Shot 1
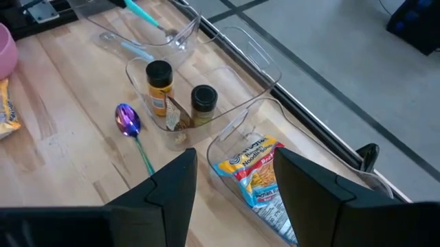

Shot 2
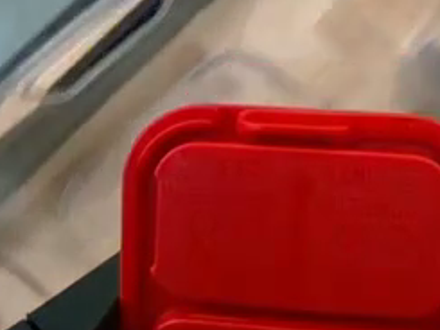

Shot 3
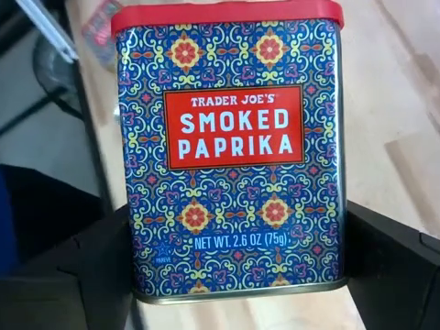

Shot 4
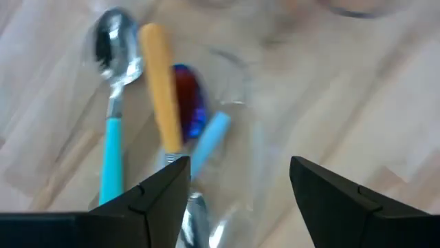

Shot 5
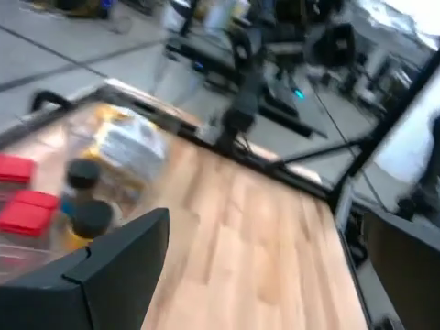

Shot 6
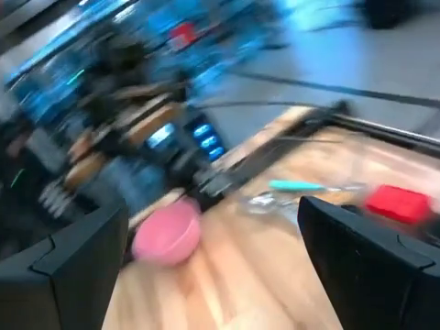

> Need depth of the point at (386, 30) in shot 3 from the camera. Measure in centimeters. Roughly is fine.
Maybe 28 centimetres.
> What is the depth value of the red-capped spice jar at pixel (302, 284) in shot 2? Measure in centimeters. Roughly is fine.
The depth is 7 centimetres.
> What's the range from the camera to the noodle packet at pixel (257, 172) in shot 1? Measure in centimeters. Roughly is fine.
Estimated at 36 centimetres.
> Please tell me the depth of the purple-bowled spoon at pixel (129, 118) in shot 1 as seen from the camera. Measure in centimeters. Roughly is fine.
I'd estimate 42 centimetres.
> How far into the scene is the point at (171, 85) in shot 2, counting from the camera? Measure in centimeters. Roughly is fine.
It's roughly 32 centimetres from the lens.
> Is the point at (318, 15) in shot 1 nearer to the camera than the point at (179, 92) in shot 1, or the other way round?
Going with the point at (179, 92) in shot 1.
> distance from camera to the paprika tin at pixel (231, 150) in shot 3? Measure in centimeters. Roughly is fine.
Approximately 8 centimetres.
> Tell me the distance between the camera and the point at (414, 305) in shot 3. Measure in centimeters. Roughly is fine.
7 centimetres.
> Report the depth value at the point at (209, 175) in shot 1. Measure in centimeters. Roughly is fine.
Maybe 41 centimetres.
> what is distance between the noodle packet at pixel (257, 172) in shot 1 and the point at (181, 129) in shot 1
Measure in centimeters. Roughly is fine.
About 15 centimetres.
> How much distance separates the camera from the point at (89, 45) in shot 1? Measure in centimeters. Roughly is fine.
It's about 54 centimetres away.
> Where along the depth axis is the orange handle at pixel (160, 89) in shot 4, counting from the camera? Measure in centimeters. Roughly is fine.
It's roughly 17 centimetres from the lens.
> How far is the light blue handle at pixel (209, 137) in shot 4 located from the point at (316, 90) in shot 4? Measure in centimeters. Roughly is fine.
roughly 11 centimetres
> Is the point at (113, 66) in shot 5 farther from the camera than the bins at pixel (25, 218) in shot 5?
yes
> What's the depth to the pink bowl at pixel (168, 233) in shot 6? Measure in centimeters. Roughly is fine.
Maybe 66 centimetres.
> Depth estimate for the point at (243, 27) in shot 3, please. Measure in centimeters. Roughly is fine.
The depth is 8 centimetres.
